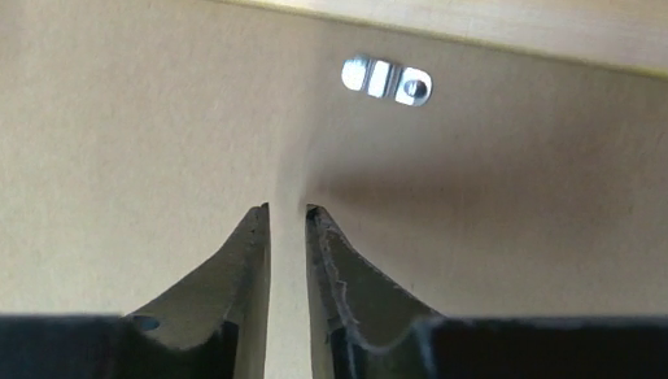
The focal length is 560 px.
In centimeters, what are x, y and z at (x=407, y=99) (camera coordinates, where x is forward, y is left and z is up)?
(14.6, -1.9, 2.4)

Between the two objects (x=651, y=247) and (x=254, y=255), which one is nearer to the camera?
(x=254, y=255)

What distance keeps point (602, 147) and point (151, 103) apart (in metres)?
0.134

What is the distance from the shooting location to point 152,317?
0.077 metres

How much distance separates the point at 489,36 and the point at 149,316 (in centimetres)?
9.4

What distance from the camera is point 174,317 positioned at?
0.250 ft

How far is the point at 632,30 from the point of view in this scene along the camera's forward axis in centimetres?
11.4

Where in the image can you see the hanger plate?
(387,82)

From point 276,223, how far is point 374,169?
3.7cm

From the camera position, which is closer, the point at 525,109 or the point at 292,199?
the point at 525,109

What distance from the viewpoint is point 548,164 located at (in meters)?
0.136

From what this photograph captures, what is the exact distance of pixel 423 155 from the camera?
0.148 meters

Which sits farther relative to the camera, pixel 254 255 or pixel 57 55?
pixel 57 55

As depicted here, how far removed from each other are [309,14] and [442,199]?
0.198ft

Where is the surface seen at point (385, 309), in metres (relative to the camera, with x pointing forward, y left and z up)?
(0.082, -0.007, -0.017)

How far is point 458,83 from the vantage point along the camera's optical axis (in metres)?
0.140

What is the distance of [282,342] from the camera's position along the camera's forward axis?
182 millimetres

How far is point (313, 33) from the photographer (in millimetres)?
153
